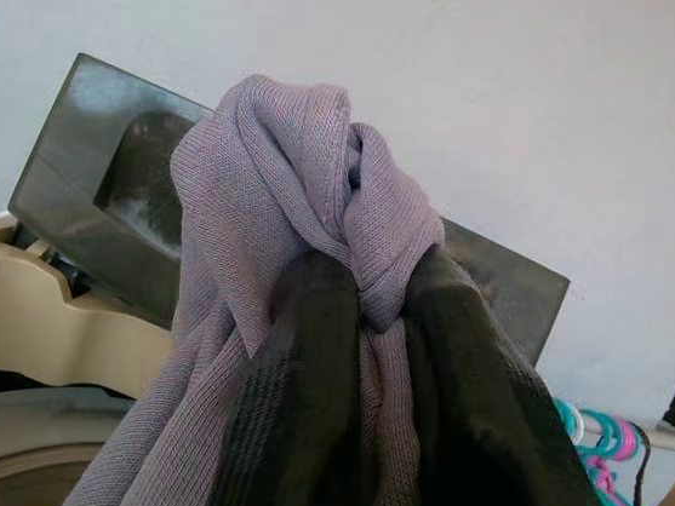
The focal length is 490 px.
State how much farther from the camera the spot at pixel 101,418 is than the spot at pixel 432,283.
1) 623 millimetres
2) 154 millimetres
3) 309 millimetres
3)
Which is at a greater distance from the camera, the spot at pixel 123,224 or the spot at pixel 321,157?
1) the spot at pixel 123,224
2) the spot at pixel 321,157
1)
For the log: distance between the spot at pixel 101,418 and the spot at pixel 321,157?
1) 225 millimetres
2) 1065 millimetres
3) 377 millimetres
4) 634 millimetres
3)
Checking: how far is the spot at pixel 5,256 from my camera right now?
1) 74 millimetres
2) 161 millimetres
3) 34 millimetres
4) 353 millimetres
4)
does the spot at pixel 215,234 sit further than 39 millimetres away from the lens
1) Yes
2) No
1)
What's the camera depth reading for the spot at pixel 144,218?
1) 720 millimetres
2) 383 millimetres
2)
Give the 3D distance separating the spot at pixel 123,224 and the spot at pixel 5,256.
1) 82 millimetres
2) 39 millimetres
1)
